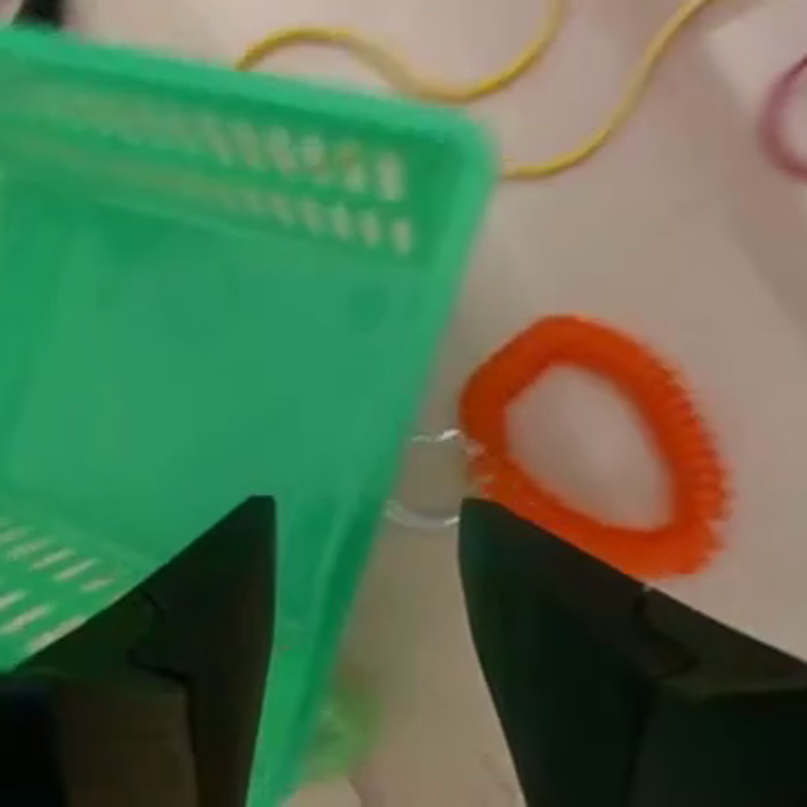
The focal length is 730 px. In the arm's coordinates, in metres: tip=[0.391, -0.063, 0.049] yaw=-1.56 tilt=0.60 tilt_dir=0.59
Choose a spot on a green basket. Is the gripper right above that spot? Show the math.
Green basket: pixel (79, 279)
Spot straight below the gripper: (378, 536)
Offset right in the image: about -0.088 m
Offset up in the image: about 0.064 m
Image right, in the arm's axes = (cos(yaw), sin(yaw)) = (cos(-1.56), sin(-1.56)) = (0.011, -1.000)
Image up, in the arm's axes = (-sin(yaw), cos(yaw)) = (1.000, 0.011)
Move = offset right * image right + offset up * image up = -0.088 * (0.011, -1.000) + 0.064 * (1.000, 0.011) = (0.063, 0.089) m
Target = tip + move = (0.391, -0.063) + (0.063, 0.089) = (0.454, 0.026) m
Distance to move = sqrt(0.063^2 + 0.089^2) = 0.109 m
Lined up (within 0.02 m)? 0.109 >= 0.02, so no
